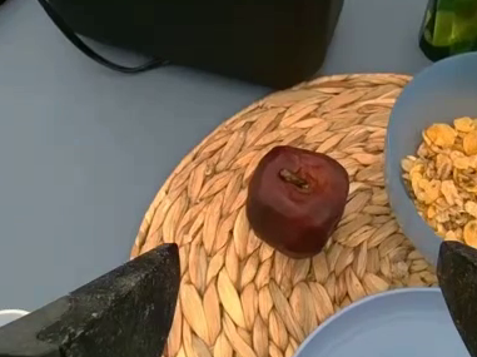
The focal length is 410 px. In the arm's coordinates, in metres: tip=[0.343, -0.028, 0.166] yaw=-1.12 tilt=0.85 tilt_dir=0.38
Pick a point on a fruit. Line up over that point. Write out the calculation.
Fruit: at (301, 179)
Going straight down, the gripper lands at: (277, 348)
Gap right in the image: about 0.009 m
Gap up in the image: about 0.078 m
Image right, in the arm's axes = (cos(yaw), sin(yaw)) = (cos(-1.12), sin(-1.12)) = (0.436, -0.900)
Image up, in the arm's axes = (-sin(yaw), cos(yaw)) = (0.900, 0.436)
Move = gap right * image right + gap up * image up = 0.009 * (0.436, -0.900) + 0.078 * (0.900, 0.436) = (0.074, 0.026) m
Target = tip + move = (0.343, -0.028) + (0.074, 0.026) = (0.417, -0.002) m
Length of the move = sqrt(0.074^2 + 0.026^2) = 0.078 m
Already lined up (within 0.02 m)? 0.078 >= 0.02, so no
